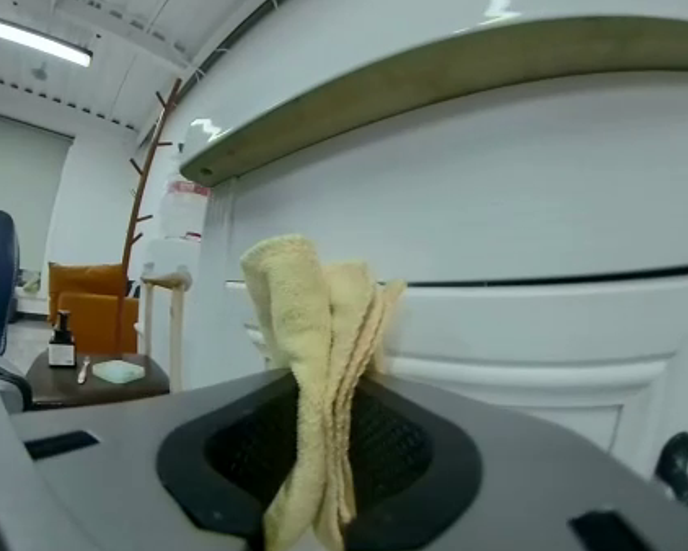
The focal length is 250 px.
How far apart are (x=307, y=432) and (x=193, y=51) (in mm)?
3214

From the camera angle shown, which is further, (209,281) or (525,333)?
(209,281)

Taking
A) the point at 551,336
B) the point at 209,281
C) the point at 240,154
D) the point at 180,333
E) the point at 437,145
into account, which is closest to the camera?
the point at 551,336

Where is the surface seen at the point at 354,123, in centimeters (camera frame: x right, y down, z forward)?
(0.7, -8.7, 12.5)

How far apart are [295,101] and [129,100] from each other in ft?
13.48

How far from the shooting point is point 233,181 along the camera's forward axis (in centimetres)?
19.0

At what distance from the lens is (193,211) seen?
1032 millimetres

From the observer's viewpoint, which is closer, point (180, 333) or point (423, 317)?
point (423, 317)

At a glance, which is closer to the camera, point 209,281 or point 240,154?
point 240,154

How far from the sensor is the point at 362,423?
0.303 ft

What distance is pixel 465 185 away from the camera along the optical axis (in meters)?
0.10

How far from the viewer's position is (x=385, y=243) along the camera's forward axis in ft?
0.39

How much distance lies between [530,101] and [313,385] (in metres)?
0.15

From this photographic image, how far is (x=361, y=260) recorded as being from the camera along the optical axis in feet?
0.41

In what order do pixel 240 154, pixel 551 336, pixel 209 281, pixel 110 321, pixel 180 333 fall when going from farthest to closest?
pixel 110 321
pixel 180 333
pixel 209 281
pixel 240 154
pixel 551 336

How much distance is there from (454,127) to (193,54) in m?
3.15

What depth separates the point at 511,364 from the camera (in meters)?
0.09

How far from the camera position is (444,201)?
10.4 centimetres

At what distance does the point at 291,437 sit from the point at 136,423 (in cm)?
6.4

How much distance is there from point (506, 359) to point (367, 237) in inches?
3.28

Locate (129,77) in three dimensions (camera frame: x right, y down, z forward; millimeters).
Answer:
(-2561, -2310, 1753)

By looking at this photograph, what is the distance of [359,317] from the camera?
0.318 ft

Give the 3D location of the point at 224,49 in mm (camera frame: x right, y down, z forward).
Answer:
(-1122, -2116, 1602)
